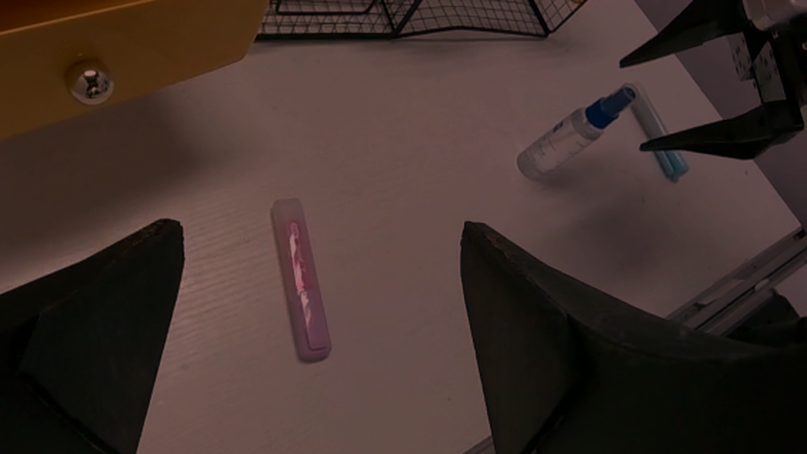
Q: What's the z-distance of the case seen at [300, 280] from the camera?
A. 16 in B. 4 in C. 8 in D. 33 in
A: A.
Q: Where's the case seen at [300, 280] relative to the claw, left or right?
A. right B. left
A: B.
